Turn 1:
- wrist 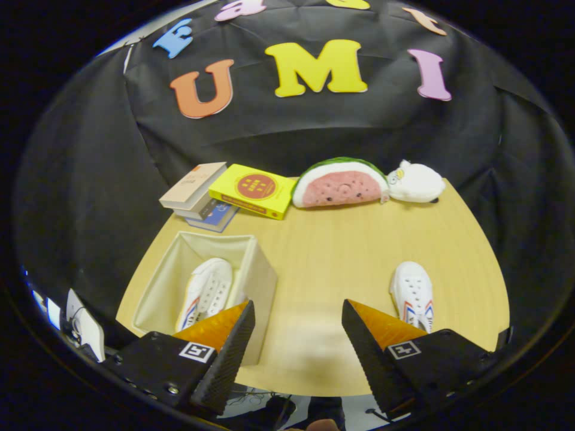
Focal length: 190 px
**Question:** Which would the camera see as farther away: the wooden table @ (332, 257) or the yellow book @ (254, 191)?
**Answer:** the yellow book

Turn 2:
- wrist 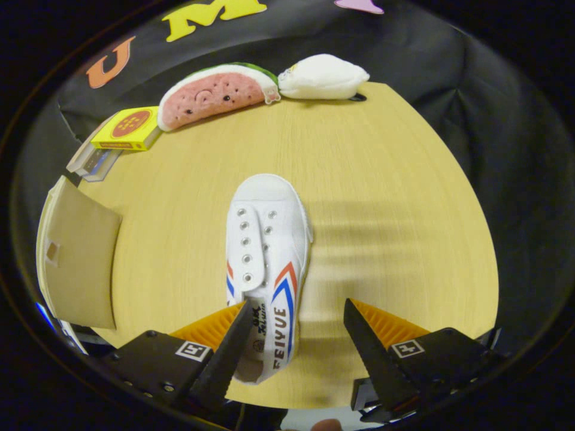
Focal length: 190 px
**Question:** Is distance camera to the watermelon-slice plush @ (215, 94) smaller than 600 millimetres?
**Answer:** yes

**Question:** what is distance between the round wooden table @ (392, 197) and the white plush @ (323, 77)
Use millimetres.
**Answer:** 296 millimetres

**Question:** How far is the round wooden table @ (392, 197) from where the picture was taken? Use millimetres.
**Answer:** 216 millimetres

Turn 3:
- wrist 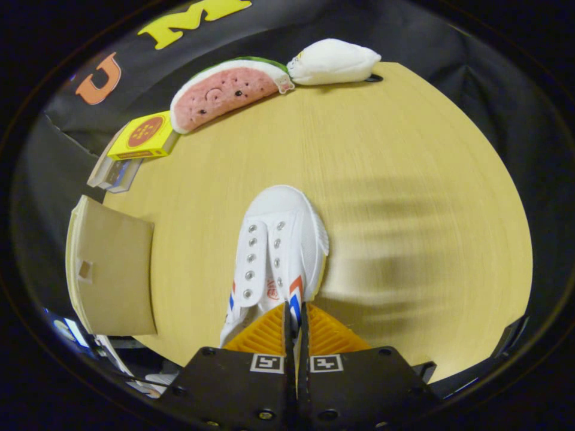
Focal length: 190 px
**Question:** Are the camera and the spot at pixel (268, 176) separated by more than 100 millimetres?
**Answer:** yes

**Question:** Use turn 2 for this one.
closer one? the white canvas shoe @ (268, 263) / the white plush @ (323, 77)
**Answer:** the white canvas shoe

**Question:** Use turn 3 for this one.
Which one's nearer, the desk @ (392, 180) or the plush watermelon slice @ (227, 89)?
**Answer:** the desk

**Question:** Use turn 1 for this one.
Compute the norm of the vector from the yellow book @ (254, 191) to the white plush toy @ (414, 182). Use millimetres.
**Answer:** 503 millimetres

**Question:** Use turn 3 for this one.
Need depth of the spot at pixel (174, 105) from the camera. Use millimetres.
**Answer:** 313 millimetres

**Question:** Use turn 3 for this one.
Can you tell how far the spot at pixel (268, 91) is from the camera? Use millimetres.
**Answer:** 330 millimetres

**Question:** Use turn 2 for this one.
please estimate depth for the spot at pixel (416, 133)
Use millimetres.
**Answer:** 283 millimetres

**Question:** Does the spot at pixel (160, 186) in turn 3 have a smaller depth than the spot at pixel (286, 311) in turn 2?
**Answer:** no

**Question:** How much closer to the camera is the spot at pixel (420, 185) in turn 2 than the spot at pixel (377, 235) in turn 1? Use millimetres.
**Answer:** 243 millimetres

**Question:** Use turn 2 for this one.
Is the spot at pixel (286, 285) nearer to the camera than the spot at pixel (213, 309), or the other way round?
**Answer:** the spot at pixel (286, 285)

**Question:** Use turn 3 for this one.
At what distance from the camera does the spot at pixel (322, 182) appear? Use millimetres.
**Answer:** 229 millimetres

